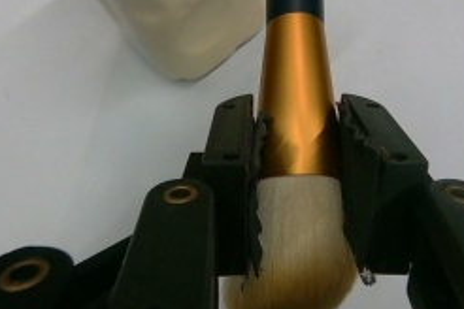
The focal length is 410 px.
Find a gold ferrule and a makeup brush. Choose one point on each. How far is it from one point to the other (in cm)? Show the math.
Gold ferrule: at (295, 95), depth: about 9.9 cm
Makeup brush: at (276, 300), depth: about 8.1 cm
Difference across the image: about 4.2 cm
Depth difference = 9.9 - 8.1 = 1.8 cm
Straight-line distance = sqrt(difference across the image^2 + depth difference^2) = sqrt(4.2^2 + 1.8^2) = 4.6 cm
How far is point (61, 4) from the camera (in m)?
0.28
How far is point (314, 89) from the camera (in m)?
0.10
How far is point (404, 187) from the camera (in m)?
0.07
